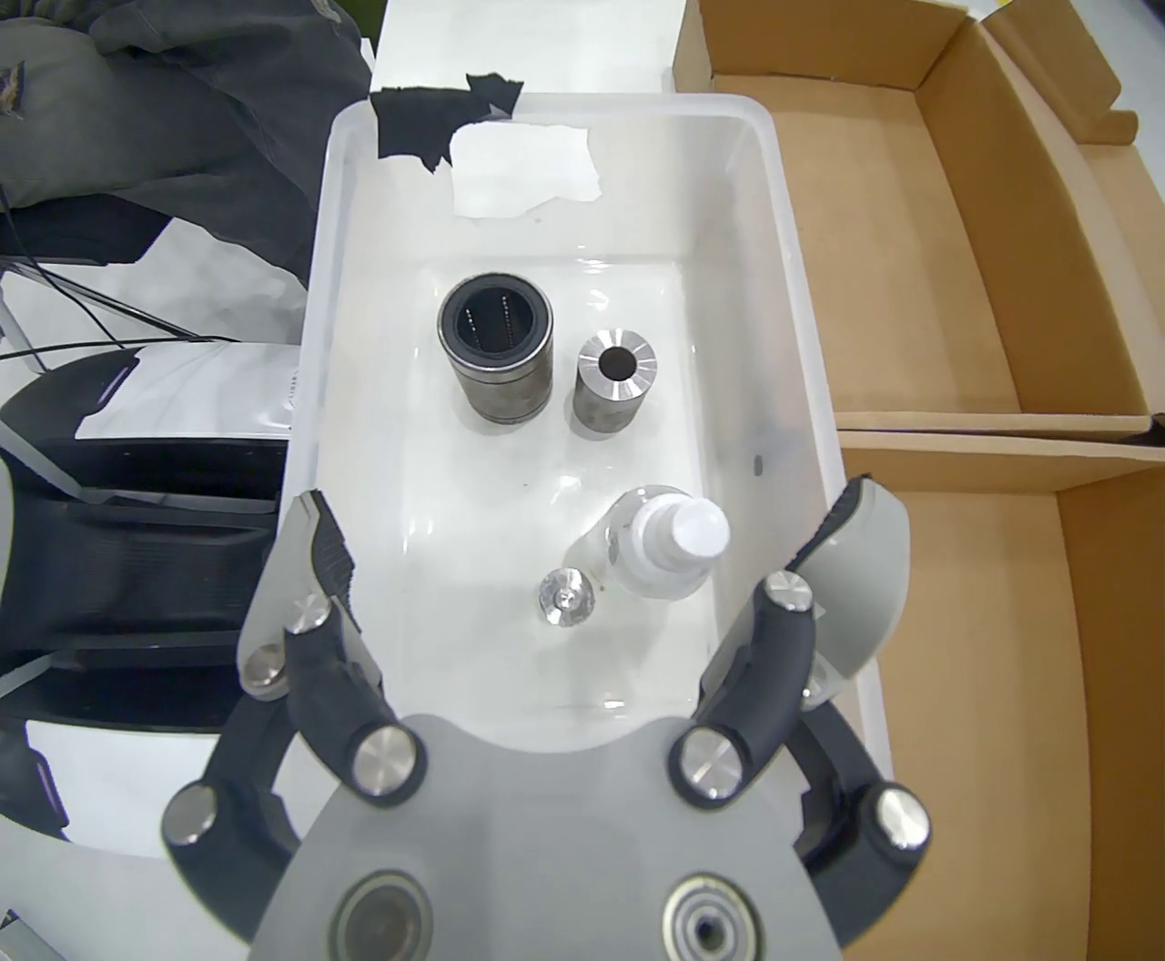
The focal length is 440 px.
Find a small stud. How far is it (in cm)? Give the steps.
Pixel: (567, 595)
Edges: (539, 597), (594, 597)
Size in the image = 594 − 539 = 55 px
Physical size ≈ 2.4 cm
Depth = focal length × physical size ÷ size in the image = 440 × 2.4 ÷ 55 = 19.2 cm
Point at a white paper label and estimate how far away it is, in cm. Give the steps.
Pixel: (523, 167)
Edges: (451, 174), (593, 162)
Size in the image = √((593 − 451)² + (174 − 162)²) = 143 px
Physical size ≈ 7.2 cm
Depth = focal length × physical size ÷ size in the image = 440 × 7.2 ÷ 143 = 22.2 cm
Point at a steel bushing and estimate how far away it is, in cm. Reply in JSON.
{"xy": [614, 379], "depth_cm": 21.4}
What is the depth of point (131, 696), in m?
0.445
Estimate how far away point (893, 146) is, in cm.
30.8
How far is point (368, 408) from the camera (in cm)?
25.1
